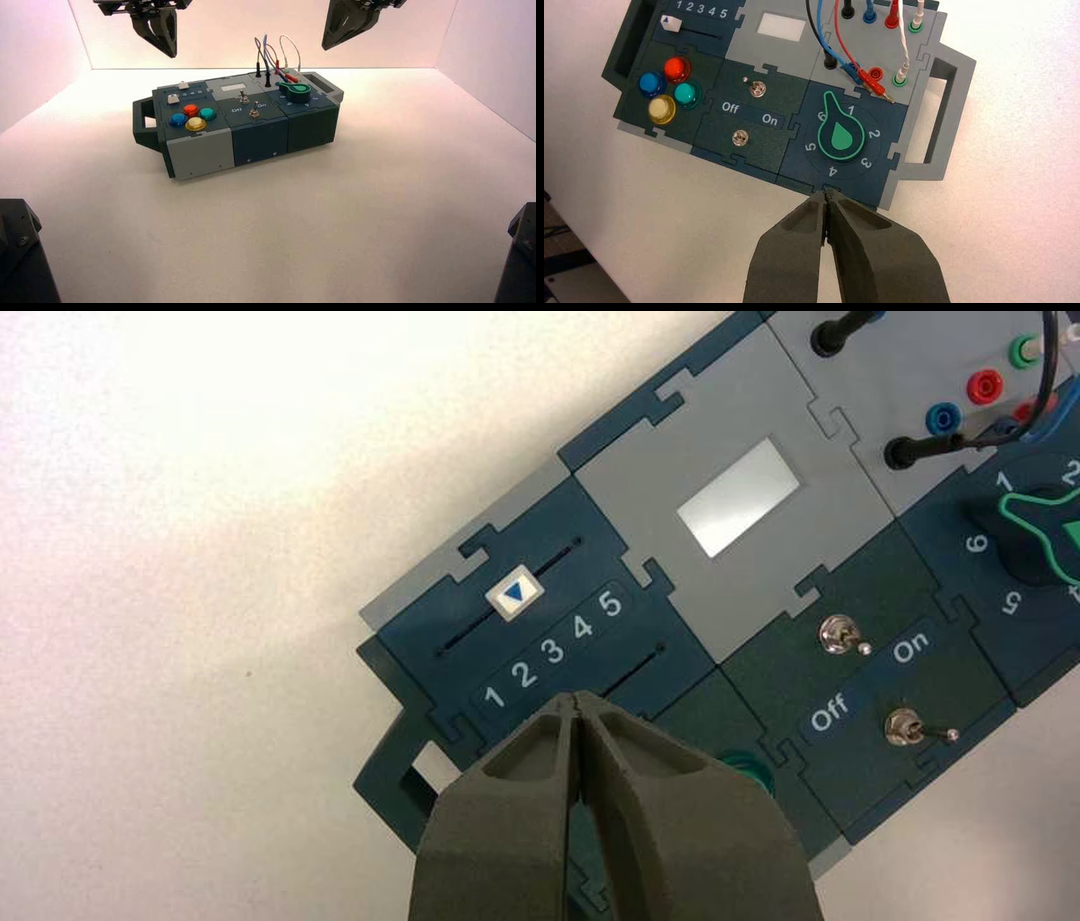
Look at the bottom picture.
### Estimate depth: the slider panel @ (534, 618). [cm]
22.2 cm

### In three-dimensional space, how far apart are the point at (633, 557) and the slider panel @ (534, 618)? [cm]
4.7 cm

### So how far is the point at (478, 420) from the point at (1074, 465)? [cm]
27.4 cm

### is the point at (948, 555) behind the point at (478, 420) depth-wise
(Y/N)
N

